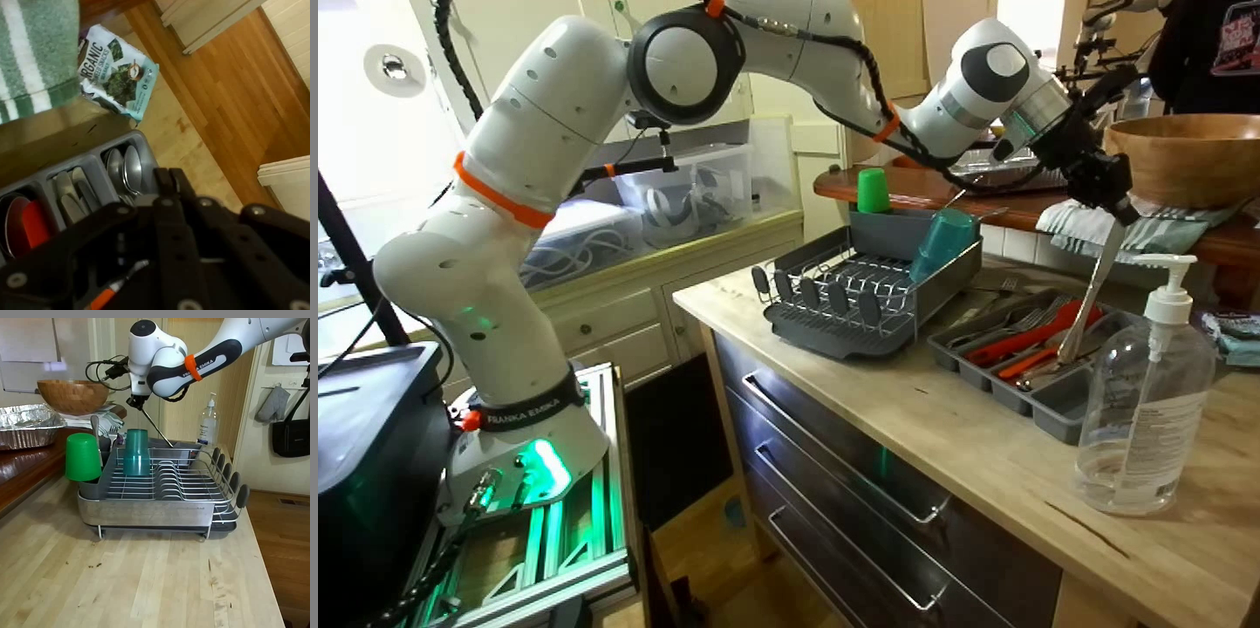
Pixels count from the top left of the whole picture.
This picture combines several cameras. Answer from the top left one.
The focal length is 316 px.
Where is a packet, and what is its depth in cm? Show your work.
Pixel: (119, 73)
Edges: (97, 103), (130, 44)
Apparent size = sqrt((130 - 97)**2 + (103 - 44)**2) = 68 px
True size ~ 8.4 cm
Depth = focal length * true size / apparent size = 316 * 8.4 / 68 = 39.0 cm
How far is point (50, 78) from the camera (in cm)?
20.9
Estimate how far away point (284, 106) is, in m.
2.10
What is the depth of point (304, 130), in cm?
216.2
